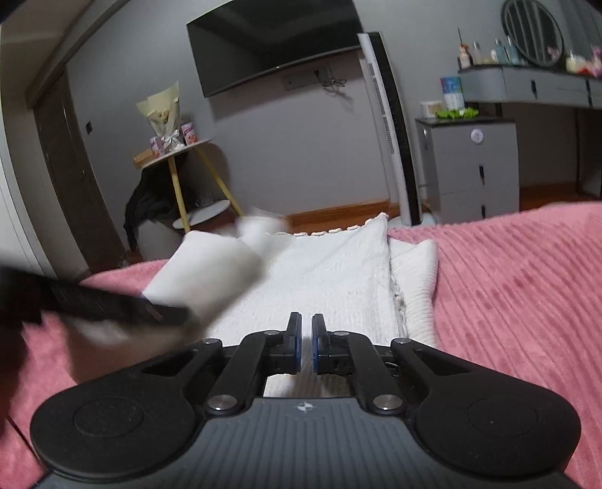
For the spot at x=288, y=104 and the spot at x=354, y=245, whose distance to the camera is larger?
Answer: the spot at x=288, y=104
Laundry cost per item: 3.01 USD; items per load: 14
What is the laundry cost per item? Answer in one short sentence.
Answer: The laundry cost per item is 3.01 USD.
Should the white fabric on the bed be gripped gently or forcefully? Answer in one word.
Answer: Gently
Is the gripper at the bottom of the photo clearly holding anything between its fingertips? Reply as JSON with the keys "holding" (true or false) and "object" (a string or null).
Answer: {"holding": false, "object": null}
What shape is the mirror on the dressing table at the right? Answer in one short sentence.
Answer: The mirror is oval.
